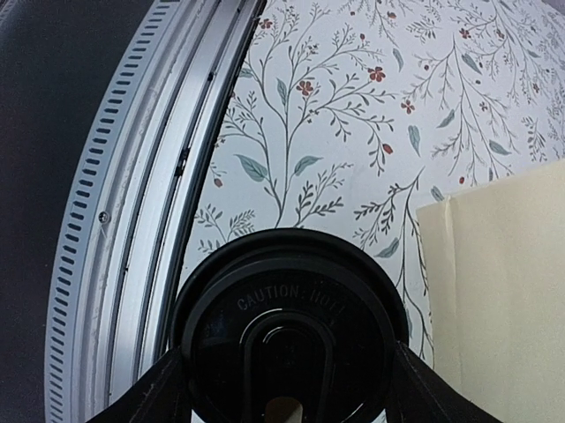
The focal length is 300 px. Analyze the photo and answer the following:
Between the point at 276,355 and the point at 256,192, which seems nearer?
the point at 276,355

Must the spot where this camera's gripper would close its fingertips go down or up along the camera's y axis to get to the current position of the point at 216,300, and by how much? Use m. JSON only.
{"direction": "up", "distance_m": 0.024}

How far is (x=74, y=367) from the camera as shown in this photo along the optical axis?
22.3 cm

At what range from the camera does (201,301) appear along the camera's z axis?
8.9 cm

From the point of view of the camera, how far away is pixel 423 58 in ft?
0.921

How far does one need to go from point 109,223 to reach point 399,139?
0.920ft

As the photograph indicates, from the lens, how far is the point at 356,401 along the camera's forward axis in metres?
0.084

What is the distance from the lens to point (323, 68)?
0.896 feet

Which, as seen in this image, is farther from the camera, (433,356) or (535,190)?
(433,356)

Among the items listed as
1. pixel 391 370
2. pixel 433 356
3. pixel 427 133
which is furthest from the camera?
pixel 427 133

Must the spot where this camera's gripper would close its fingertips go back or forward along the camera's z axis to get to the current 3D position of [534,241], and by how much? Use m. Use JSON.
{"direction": "forward", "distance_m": 0.021}

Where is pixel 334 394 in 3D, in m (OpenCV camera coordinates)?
(0.016, 0.060, 0.085)

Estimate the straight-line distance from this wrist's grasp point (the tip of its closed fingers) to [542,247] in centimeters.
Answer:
13.0

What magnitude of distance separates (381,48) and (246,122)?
6.61 inches

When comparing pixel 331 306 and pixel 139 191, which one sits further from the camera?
pixel 139 191

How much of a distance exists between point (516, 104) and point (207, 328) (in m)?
0.402

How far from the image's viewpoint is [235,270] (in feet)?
0.296

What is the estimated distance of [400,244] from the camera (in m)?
0.251

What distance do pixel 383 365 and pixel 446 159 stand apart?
0.793 feet

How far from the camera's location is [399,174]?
0.260 m

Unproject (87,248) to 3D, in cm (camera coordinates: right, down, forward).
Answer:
(-18.5, 3.7, 24.1)

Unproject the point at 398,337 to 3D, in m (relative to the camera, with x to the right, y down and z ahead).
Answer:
(0.040, 0.044, 0.092)

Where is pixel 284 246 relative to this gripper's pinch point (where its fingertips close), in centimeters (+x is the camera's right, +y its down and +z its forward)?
(-0.1, -4.0, 0.6)

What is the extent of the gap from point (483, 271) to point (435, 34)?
28.5cm

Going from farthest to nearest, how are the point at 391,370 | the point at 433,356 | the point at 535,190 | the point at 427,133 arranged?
the point at 427,133, the point at 433,356, the point at 535,190, the point at 391,370

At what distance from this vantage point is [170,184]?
254 mm

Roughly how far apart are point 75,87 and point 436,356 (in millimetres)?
465
